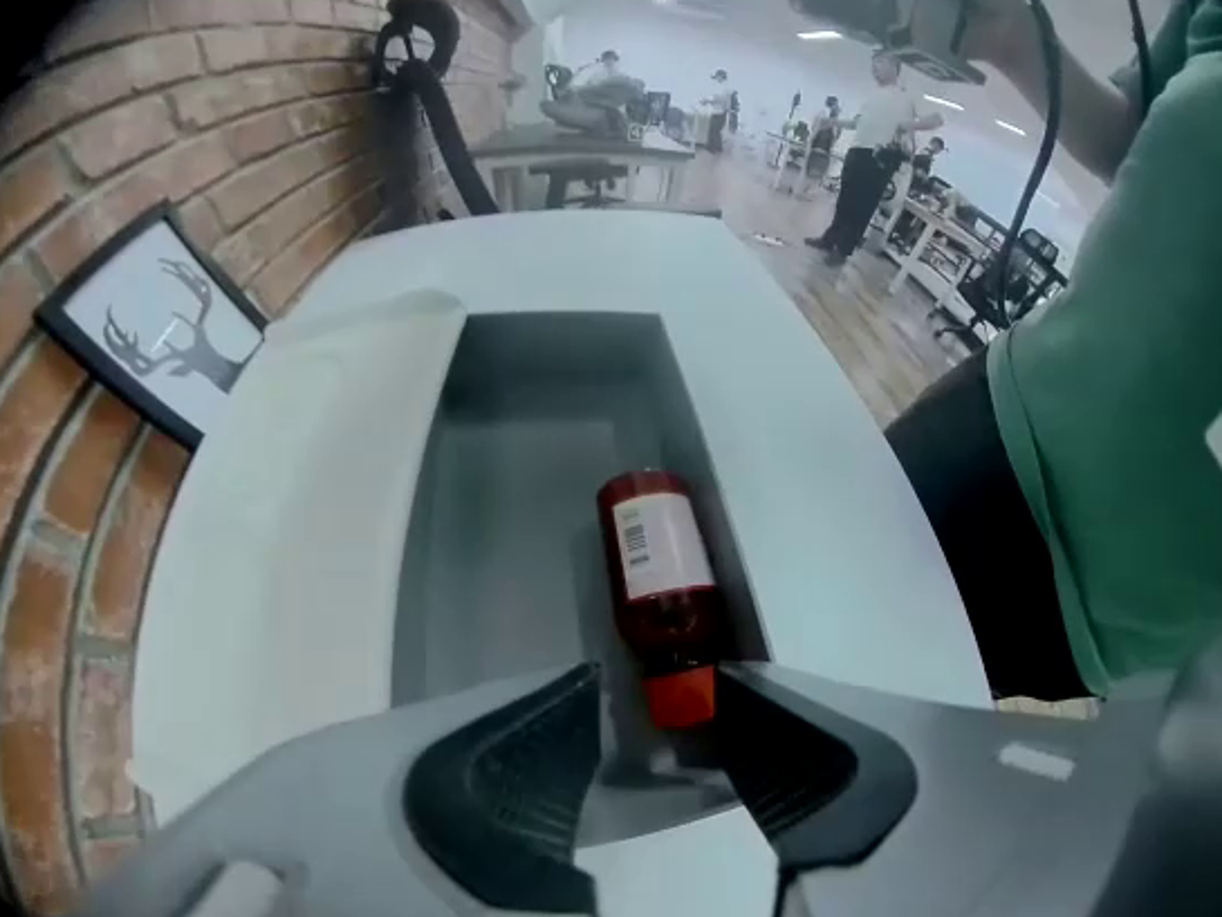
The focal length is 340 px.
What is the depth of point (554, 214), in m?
0.404
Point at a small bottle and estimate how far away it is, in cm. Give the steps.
Location: (662, 579)
Opposite edges: (614, 613), (713, 583)
Size in the image = sqrt((713 - 614)^2 + (613 - 583)^2) = 103 px
True size: about 4.2 cm
Distance = focal length * true size / size in the image = 340 * 4.2 / 103 = 13.9 cm
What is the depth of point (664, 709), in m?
0.120
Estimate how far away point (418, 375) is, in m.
0.133
